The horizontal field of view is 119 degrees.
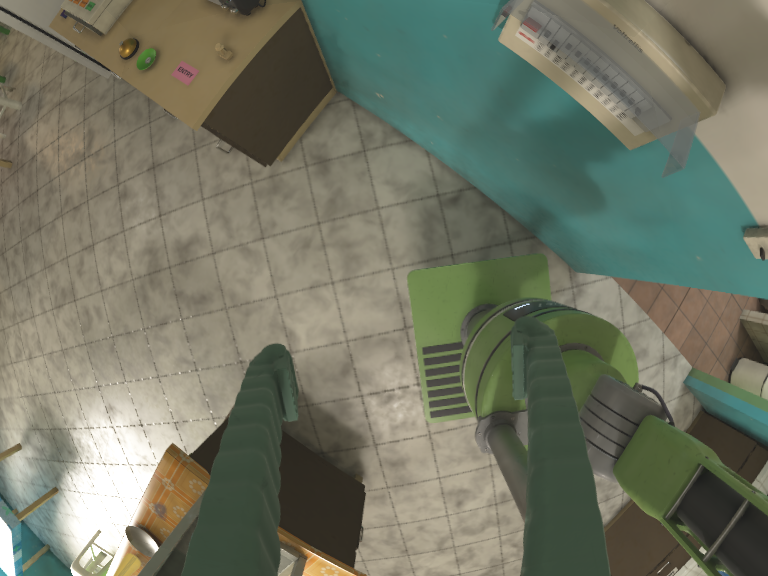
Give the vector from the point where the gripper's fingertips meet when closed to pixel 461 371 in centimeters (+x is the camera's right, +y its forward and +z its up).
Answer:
(16.9, 60.7, -14.8)

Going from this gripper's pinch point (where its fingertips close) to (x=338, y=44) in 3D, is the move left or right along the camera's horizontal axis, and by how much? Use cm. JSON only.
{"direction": "left", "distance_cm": 17.8}

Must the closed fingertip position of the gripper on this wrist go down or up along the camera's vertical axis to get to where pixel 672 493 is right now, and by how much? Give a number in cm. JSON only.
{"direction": "down", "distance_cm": 16.6}

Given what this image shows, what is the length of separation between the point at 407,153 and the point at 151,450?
240.6 centimetres

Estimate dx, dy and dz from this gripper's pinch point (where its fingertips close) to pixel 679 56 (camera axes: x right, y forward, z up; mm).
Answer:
(382, 83, 354)

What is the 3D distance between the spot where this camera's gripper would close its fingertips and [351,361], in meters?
1.65

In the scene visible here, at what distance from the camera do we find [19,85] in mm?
1751

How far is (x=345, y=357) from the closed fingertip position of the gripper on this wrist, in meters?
1.65

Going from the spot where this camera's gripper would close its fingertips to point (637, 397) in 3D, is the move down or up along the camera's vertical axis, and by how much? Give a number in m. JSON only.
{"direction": "down", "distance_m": 0.093}

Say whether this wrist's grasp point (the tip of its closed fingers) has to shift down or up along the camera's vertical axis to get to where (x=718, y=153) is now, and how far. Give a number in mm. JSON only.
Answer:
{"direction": "up", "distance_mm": 283}

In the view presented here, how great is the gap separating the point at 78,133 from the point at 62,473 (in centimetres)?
275.2

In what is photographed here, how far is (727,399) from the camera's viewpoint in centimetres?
137.5

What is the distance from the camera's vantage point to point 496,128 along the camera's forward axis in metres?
1.03

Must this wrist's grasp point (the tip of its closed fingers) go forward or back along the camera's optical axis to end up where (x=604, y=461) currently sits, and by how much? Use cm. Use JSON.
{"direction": "forward", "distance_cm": 15.9}

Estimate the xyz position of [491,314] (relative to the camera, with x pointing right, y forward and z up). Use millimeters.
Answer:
(248, 830, -61)

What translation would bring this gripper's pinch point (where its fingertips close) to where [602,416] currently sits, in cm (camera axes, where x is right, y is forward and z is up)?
(27.6, 18.1, -12.2)

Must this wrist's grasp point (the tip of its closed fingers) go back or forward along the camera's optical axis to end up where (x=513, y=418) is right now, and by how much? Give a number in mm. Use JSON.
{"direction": "forward", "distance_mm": 382}

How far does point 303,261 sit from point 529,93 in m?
1.33

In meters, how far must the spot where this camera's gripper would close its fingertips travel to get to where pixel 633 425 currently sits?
0.37

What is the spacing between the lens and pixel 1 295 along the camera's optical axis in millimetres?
1922
